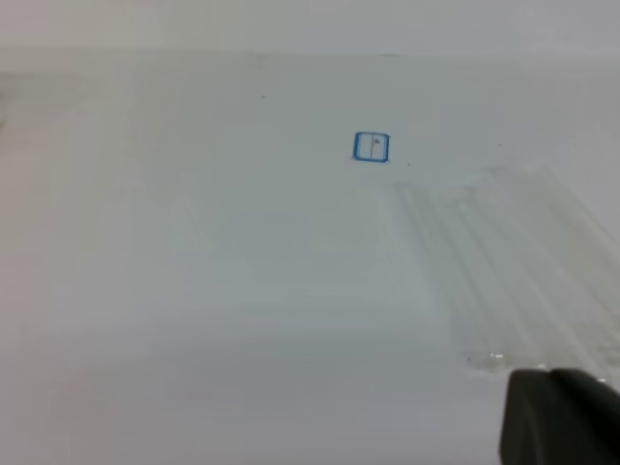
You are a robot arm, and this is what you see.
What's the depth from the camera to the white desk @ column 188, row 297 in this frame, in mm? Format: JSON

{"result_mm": 320}

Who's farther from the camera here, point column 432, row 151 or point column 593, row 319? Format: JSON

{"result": "point column 432, row 151"}

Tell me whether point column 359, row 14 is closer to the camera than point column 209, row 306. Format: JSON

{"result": false}

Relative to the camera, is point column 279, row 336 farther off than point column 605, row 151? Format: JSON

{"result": false}

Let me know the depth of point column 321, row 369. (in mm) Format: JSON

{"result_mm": 292}

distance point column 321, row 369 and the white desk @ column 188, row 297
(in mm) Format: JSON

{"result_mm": 80}

